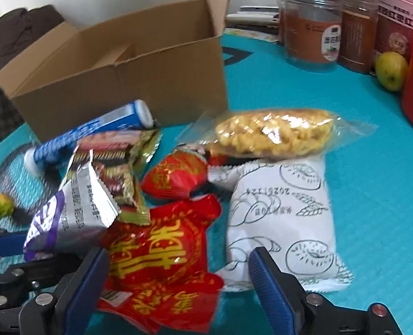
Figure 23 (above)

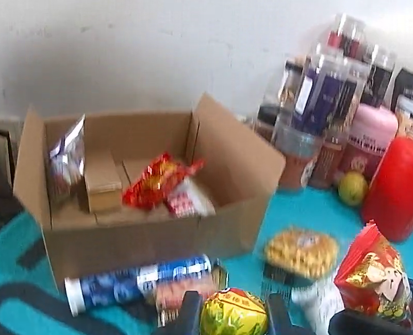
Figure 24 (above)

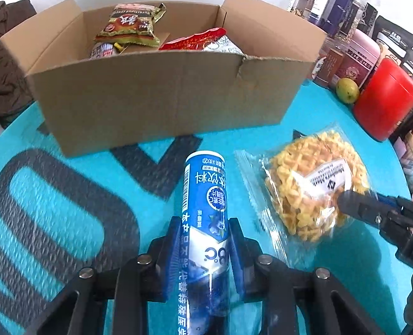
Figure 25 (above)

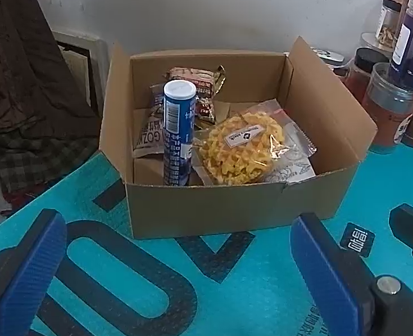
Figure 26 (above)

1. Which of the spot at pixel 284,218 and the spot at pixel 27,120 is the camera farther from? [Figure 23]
The spot at pixel 27,120
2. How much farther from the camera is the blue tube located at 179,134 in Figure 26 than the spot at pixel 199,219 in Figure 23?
166 mm
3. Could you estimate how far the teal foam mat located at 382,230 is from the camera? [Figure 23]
140 mm
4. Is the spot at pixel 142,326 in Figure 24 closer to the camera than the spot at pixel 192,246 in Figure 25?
No
